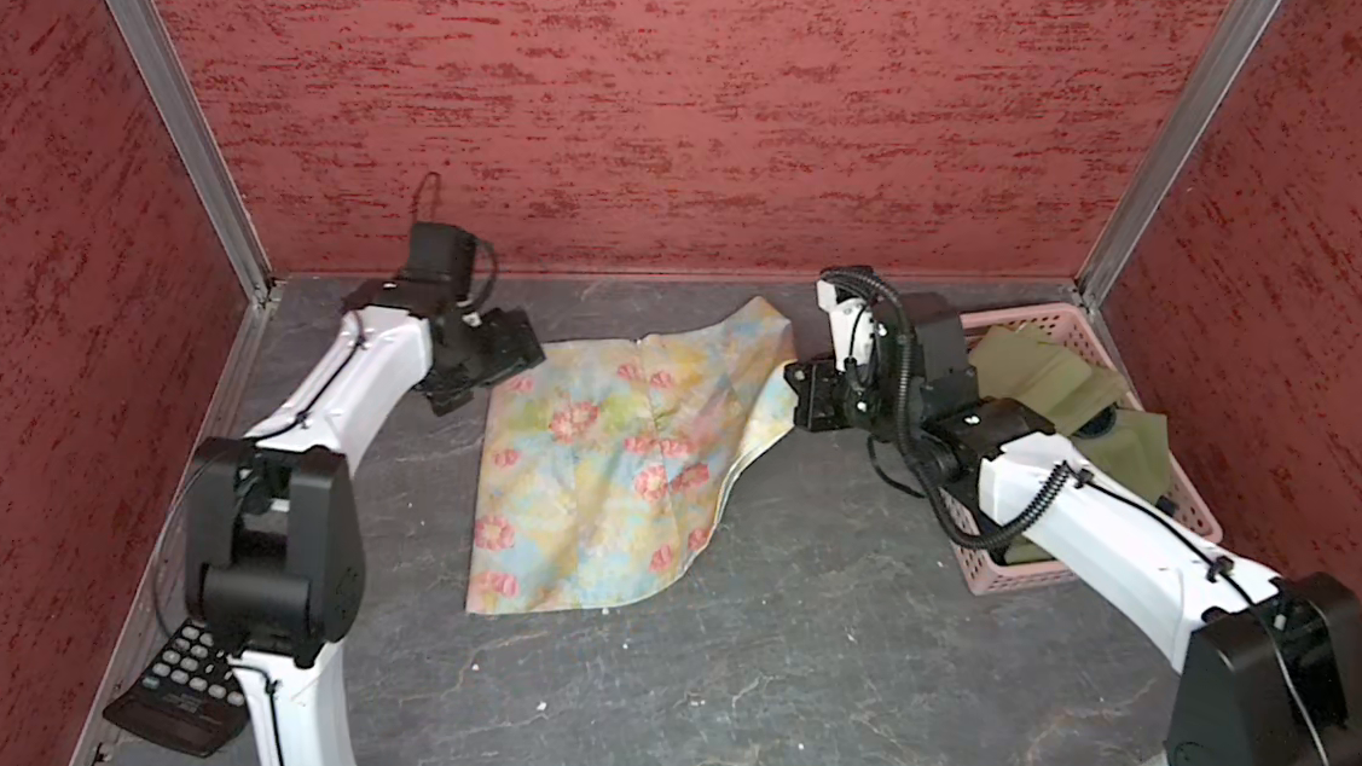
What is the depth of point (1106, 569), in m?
0.534
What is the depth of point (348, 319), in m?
0.675
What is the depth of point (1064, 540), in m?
0.563
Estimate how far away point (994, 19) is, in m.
0.974
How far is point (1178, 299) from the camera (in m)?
1.108
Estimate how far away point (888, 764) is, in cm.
83.4
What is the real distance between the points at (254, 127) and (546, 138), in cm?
36.4
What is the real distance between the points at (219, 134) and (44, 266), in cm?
33.0
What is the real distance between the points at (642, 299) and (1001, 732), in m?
0.678
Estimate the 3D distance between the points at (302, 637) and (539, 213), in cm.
75.3
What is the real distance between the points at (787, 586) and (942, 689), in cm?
18.1
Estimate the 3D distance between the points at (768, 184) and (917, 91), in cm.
21.3
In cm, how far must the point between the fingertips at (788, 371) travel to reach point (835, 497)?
21.5
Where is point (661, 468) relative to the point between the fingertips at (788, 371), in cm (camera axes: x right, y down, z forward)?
-12.4, 11.4, 14.2
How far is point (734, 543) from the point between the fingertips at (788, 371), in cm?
22.3
